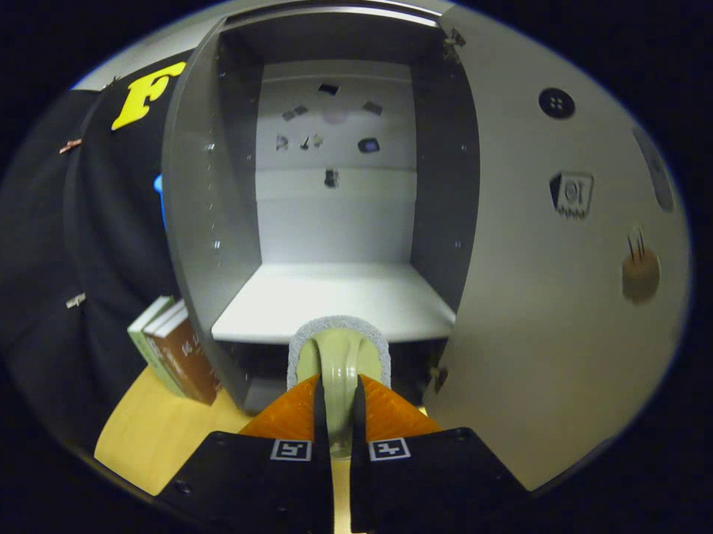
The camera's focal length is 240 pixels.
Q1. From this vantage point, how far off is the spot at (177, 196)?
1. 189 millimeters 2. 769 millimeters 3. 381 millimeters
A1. 1

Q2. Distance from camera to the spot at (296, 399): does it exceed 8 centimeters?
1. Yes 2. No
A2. 1

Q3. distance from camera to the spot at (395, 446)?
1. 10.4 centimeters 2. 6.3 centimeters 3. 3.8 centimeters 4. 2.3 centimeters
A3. 2

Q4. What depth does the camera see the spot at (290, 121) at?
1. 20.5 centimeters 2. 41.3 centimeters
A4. 2

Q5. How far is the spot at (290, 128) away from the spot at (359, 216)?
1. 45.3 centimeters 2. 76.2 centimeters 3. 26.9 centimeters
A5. 3

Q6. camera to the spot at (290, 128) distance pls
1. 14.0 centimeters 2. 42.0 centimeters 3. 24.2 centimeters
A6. 2

